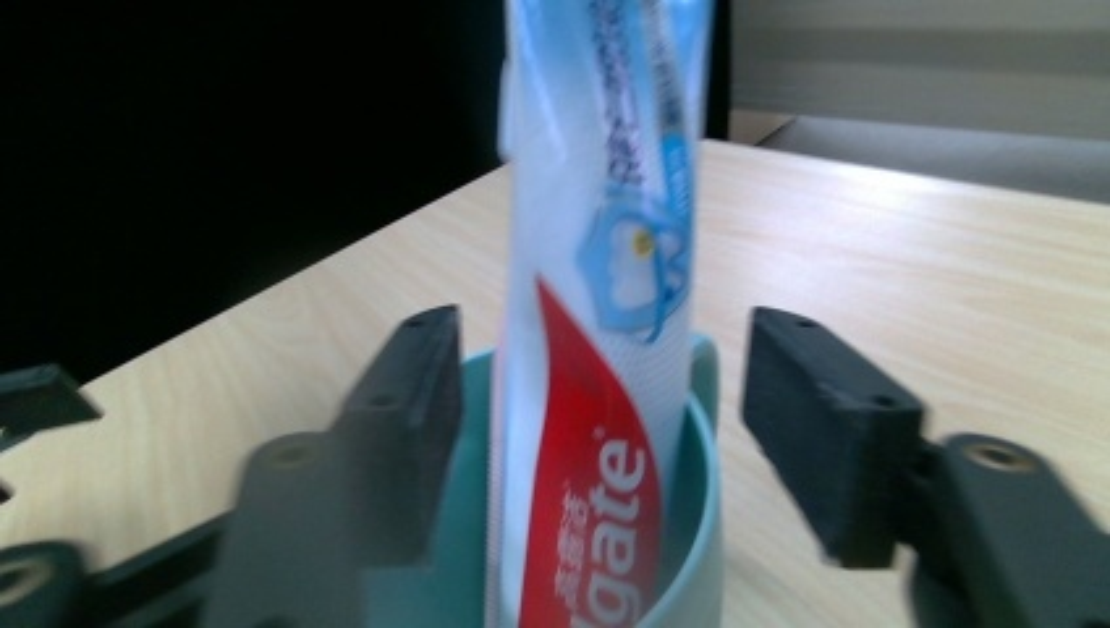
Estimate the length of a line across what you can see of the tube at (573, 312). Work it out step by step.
Real size ~ 2.9 cm
Edges: (509, 309), (687, 318)
Size in the image = sqrt((687 - 509)**2 + (318 - 309)**2) = 178 px
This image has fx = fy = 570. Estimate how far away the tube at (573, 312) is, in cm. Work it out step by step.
Distance from the camera = focal length * real size / size in the image = 570 * 2.9 / 178 = 9.3 cm
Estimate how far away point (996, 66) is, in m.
1.060
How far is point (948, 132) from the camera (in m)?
1.253
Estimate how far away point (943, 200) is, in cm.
33.0
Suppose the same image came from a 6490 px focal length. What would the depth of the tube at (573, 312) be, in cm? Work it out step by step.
Distance from the camera = focal length * real size / size in the image = 6490 * 2.9 / 178 = 105.7 cm
